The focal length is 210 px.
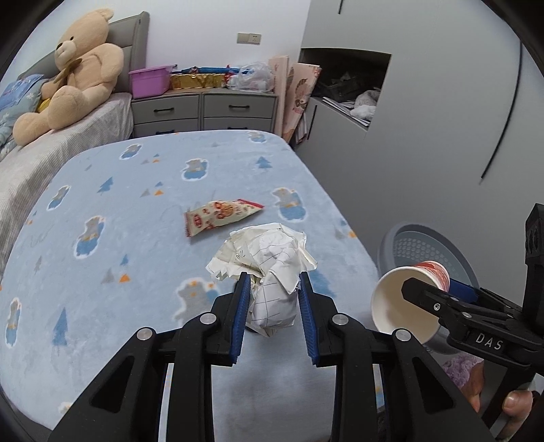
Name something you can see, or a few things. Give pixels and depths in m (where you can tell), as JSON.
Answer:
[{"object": "teddy bear", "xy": [74, 88]}, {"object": "grey cupboard wall", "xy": [442, 136], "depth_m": 0.409}, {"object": "blue patterned blanket", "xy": [101, 272], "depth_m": 0.203}]

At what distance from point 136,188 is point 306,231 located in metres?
0.318

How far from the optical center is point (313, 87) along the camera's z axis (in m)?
1.091

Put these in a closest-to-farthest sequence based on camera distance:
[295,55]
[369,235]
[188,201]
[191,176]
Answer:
[188,201]
[191,176]
[369,235]
[295,55]

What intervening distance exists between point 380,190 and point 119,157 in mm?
857

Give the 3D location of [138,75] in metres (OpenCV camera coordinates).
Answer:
(-0.771, -0.890, 0.747)

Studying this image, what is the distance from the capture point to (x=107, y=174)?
13.52 inches

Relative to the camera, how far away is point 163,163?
39.4cm

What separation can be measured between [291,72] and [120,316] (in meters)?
1.705

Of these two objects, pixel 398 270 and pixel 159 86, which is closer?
pixel 398 270

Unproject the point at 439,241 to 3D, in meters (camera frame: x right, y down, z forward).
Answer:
(0.356, 0.020, 0.347)

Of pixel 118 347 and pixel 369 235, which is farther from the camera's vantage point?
pixel 369 235

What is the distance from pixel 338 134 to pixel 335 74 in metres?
0.676

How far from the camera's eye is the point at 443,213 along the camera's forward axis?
1.482 ft

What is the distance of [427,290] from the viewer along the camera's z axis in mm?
118

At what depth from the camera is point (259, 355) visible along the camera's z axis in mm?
184

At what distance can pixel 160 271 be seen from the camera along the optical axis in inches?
8.98

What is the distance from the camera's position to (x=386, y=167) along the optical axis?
66.4 cm
